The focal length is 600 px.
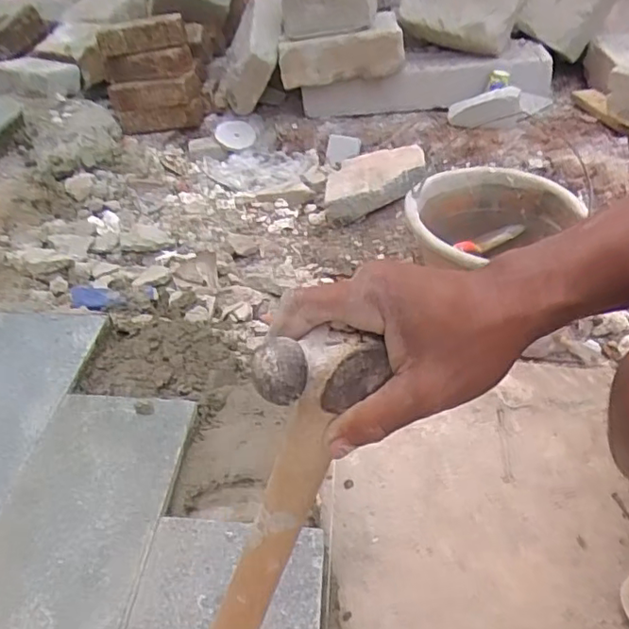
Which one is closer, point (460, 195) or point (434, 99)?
point (460, 195)

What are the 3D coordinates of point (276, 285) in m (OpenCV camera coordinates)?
(-0.064, -0.049, 1.006)

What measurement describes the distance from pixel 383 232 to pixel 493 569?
70.6cm

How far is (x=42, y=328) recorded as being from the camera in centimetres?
74.4

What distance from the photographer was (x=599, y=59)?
1.514 meters

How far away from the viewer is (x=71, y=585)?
1.599ft

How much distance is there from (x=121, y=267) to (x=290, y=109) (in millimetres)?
750

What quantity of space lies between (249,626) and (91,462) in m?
0.279

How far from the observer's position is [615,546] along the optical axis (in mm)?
591

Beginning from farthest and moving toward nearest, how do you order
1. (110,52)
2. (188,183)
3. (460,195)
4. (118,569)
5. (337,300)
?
(110,52), (188,183), (460,195), (118,569), (337,300)

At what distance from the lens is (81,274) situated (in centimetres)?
102.4

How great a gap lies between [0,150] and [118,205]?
0.963 feet

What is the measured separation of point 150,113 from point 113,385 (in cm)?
104.9

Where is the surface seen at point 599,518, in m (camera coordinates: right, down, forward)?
(0.294, 0.210, 0.617)

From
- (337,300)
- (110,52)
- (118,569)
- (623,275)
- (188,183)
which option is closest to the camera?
(337,300)

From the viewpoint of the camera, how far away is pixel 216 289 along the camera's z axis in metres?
0.996

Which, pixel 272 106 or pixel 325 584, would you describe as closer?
pixel 325 584

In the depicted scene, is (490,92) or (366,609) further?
(490,92)

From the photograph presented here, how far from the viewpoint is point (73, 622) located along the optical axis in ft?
1.519

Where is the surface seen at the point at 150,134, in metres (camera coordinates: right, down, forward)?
(-0.427, -0.469, 1.556)

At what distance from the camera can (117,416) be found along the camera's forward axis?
63.1 centimetres

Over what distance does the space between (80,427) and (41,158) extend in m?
0.887

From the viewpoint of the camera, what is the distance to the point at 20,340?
728 millimetres
